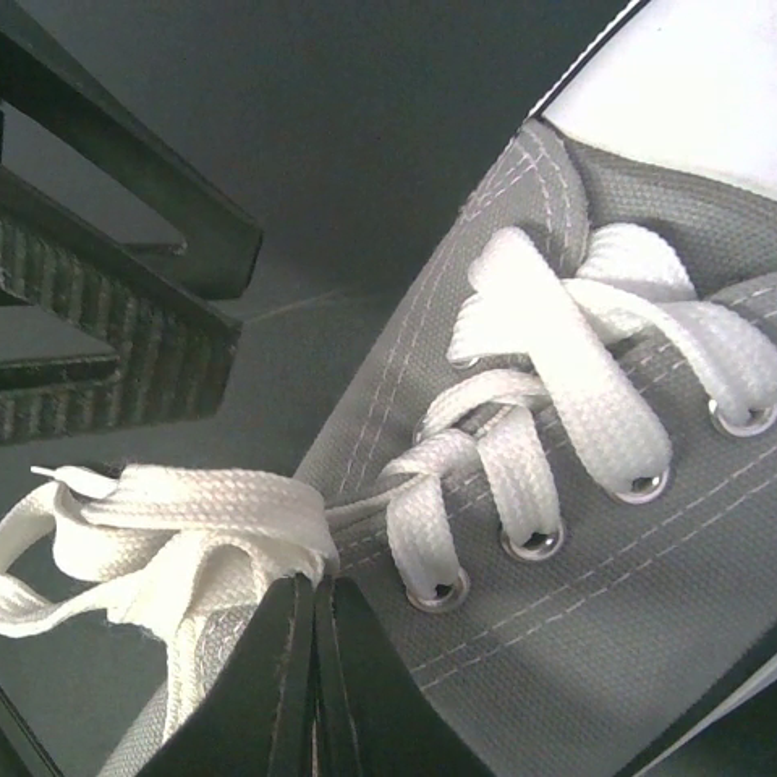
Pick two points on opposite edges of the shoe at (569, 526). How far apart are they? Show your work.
Physical size ≈ 8.3 cm
Opposite edges: (396, 309), (719, 714)
Size in the image = √((719 - 396)² + (714 - 309)²) = 518 px
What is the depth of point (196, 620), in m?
0.100
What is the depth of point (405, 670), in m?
0.064
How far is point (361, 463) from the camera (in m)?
0.115
